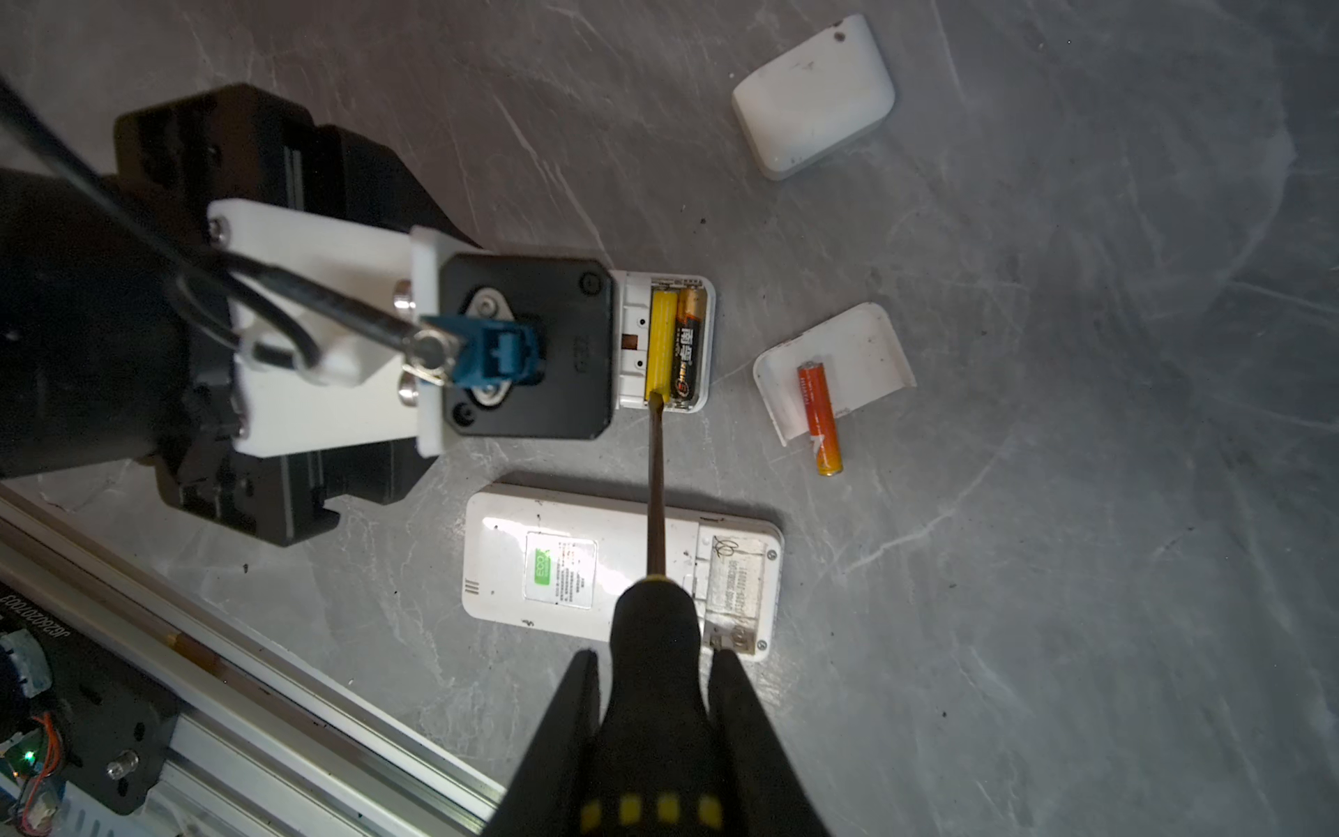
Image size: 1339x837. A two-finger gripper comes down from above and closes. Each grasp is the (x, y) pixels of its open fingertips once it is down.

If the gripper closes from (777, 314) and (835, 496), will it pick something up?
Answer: Yes

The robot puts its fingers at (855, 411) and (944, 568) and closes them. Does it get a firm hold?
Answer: No

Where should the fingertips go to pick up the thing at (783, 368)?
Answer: [[810, 496], [863, 276]]

